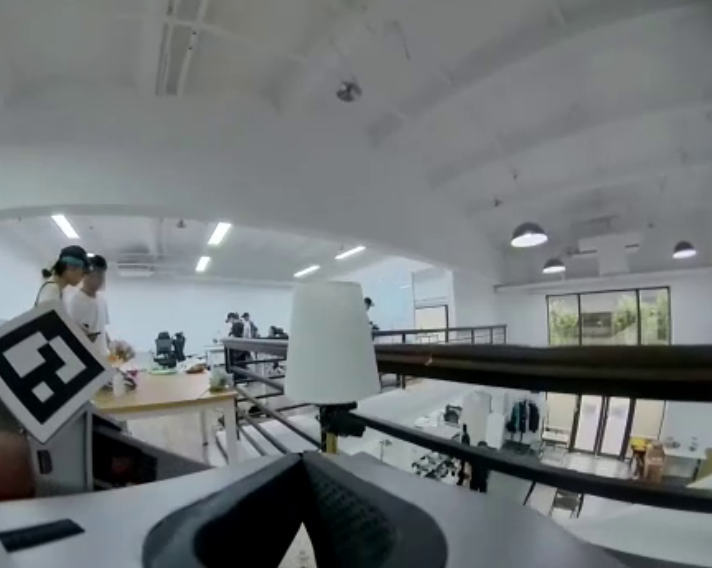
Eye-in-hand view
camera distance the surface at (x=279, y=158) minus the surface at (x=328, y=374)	2.30 metres.
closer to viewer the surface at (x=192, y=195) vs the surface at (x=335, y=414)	The surface at (x=335, y=414).
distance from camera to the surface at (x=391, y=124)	3.21 metres.
